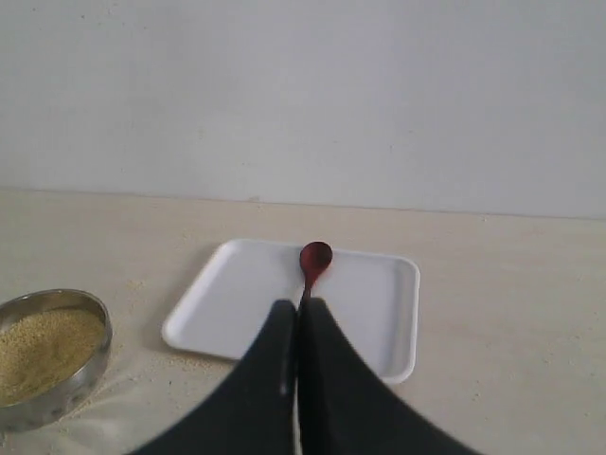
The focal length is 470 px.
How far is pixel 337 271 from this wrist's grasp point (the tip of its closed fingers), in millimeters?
472

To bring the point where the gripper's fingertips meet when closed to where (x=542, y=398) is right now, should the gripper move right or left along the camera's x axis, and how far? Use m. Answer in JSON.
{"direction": "right", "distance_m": 0.216}

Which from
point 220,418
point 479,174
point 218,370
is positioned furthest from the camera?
point 479,174

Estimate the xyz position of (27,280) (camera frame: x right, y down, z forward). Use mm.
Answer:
(-351, 93, 605)

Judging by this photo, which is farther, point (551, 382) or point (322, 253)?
point (322, 253)

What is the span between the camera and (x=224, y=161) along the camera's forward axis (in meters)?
0.726

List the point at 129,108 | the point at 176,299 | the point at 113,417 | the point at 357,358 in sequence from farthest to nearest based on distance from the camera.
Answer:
the point at 129,108
the point at 176,299
the point at 113,417
the point at 357,358

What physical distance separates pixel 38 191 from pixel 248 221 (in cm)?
40.8

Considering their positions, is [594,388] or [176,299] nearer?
[594,388]

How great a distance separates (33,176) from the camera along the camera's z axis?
2.702 ft

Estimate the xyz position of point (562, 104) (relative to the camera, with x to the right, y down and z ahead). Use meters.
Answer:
(0.323, -0.127, 0.581)

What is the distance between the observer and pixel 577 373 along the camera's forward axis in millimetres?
442

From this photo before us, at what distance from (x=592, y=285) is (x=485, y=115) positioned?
0.788 ft

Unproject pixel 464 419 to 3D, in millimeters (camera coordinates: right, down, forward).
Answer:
(141, 182, 406)

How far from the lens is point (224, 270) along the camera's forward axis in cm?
60.0

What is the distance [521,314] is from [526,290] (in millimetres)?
43

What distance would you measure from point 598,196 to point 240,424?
709 millimetres

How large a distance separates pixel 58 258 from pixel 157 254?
0.137 metres

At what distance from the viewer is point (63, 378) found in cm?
40.8

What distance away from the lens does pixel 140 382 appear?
45.5 cm

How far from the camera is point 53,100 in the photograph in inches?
28.63

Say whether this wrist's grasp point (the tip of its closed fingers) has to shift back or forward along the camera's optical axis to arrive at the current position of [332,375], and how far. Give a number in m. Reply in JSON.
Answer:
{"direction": "back", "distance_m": 0.039}

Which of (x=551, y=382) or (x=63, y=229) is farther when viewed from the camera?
(x=63, y=229)

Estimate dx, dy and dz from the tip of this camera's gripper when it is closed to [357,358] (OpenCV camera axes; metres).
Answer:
(0.011, -0.004, -0.032)

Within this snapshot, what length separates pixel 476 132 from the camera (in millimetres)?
621

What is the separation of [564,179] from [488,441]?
39.3cm

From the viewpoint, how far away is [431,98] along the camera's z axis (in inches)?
23.94
